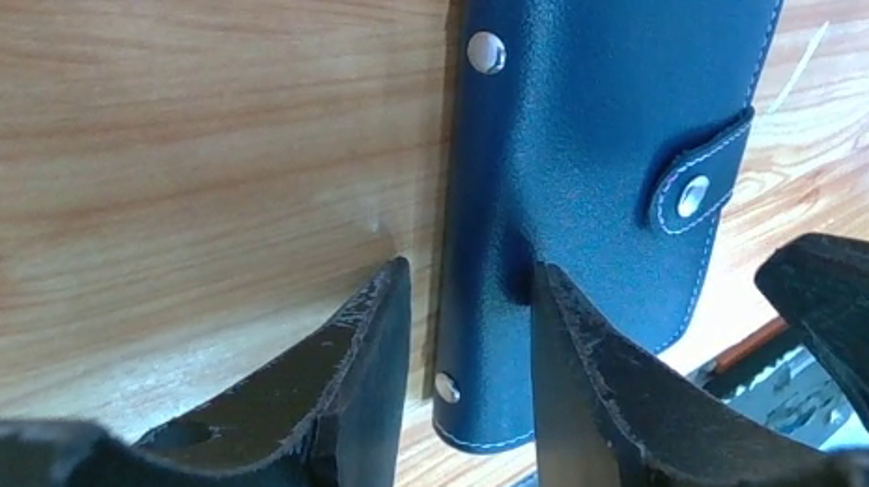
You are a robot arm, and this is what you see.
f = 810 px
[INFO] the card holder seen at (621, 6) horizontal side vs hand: right
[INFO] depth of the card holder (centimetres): 13
